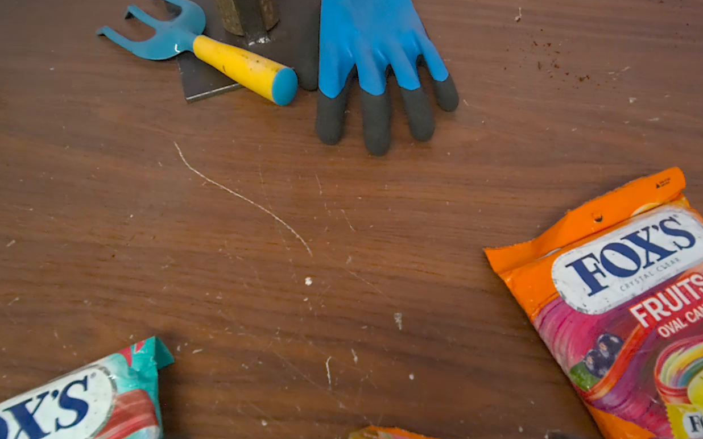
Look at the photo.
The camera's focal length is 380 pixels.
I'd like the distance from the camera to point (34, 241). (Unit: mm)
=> 256
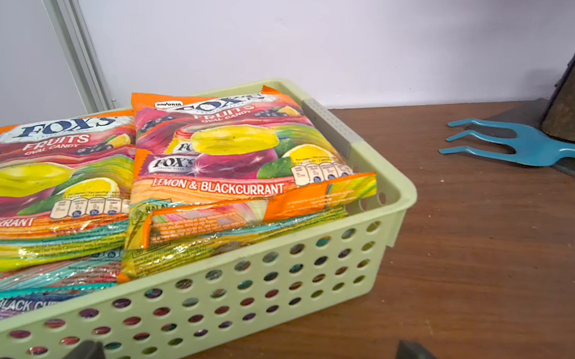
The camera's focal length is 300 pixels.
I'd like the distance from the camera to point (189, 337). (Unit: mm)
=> 168
